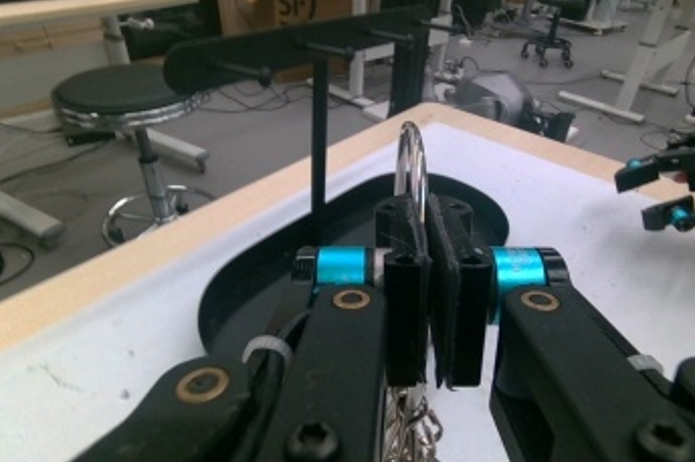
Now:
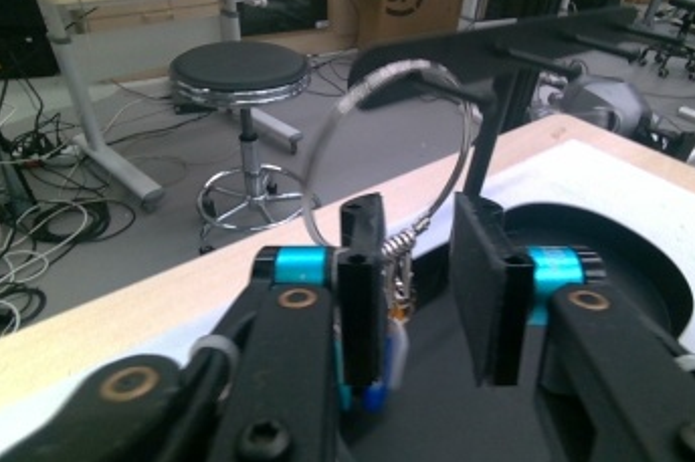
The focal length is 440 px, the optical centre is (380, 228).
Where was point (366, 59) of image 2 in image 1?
[179, 56]
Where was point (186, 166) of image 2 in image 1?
[87, 198]
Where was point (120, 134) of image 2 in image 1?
[5, 173]
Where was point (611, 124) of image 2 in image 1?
[498, 111]
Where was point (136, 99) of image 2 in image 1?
[20, 135]
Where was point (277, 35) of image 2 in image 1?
hidden
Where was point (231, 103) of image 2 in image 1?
[124, 126]
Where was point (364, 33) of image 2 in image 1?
hidden
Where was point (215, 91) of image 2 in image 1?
[104, 115]
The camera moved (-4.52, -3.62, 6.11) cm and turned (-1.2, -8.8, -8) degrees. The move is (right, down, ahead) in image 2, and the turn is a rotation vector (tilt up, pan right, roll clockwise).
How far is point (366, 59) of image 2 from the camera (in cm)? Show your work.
Same point in image 1: (179, 56)
Lens distortion: small
With the camera's turn undone = (179, 56) rotated by (1.2, 8.8, 8) degrees = (279, 34)
Shift in x = 279 - 366 = -87 px
Pixels from centre = 279 - 380 = -101 px
Depth = (focal length · move right - pixels from centre · move ahead) / shift = (440 · (-4.52) - (-101) · 6.11) / (-87) = (-1988.8 - (-617.11)) / (-87) = -1371.69 / (-87) = 15.8 cm
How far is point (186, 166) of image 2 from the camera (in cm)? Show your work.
Same point in image 1: (87, 198)
Lens distortion: small
With the camera's turn undone = (87, 198) rotated by (1.2, 8.8, 8) degrees = (182, 159)
Shift in y = 159 - 166 = -7 px, too small to triangulate
Depth by eye ≈ 155.5 cm
